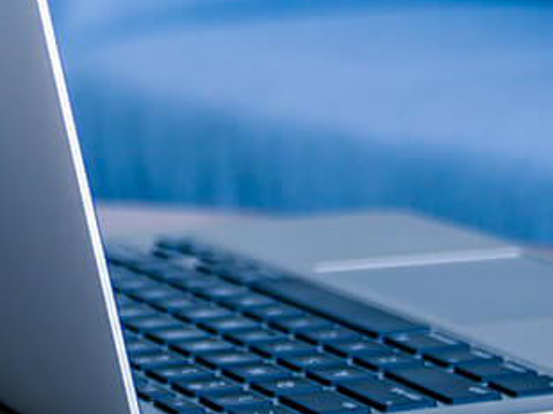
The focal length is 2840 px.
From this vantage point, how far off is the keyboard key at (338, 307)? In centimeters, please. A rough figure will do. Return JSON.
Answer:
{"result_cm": 80}
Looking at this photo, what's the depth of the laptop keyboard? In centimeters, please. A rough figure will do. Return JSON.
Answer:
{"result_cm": 75}
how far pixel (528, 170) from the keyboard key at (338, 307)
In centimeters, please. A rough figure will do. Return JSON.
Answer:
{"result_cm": 43}
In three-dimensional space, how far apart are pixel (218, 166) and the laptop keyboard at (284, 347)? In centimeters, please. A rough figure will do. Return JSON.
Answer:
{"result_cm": 72}
